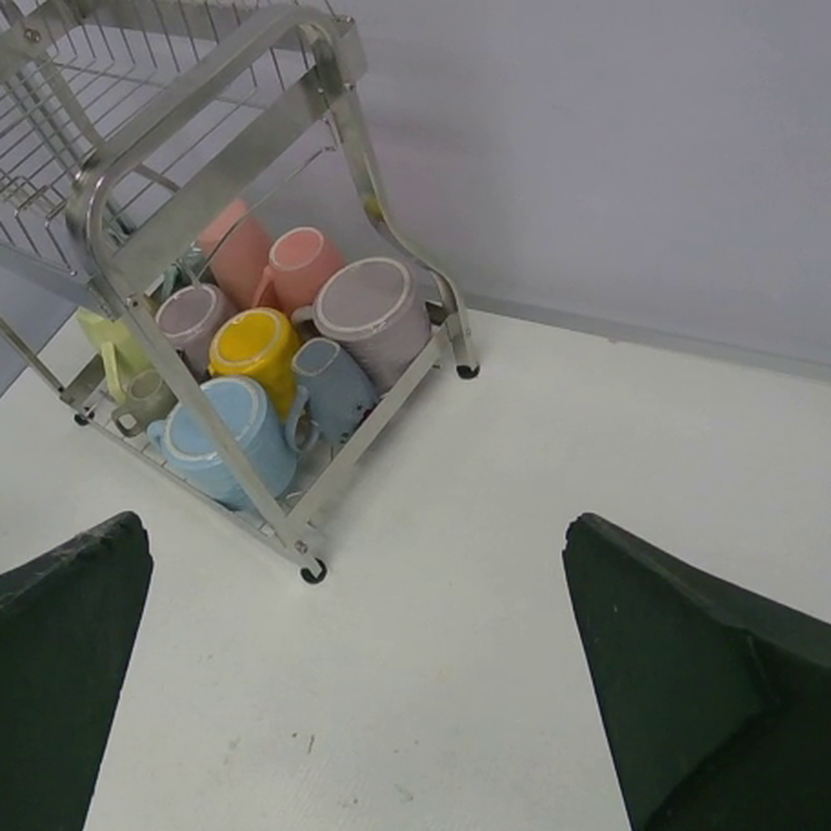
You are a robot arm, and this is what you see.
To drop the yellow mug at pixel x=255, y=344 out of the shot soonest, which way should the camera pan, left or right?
right
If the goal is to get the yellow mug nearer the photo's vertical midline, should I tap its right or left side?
left
